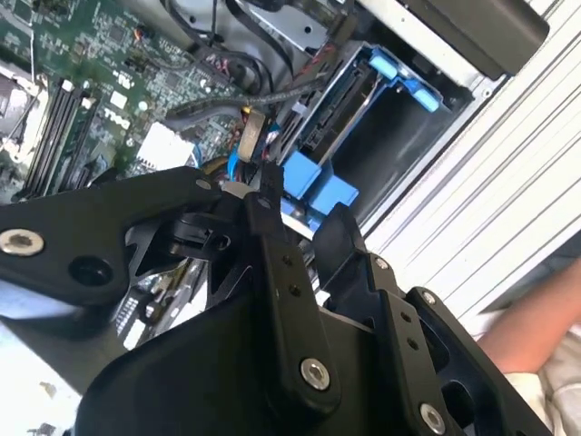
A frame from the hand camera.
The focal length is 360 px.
the point at (280, 59) distance from lens (centimeters):
33.4
range the point at (115, 217) to the point at (564, 146) (centimeters):
45.7
the point at (564, 146) distance from lens (centimeters):
38.2
nearer the camera, the point at (535, 364) or the point at (502, 388):
point at (502, 388)
nearest pick (the point at (565, 20), the point at (115, 217)):
point at (115, 217)
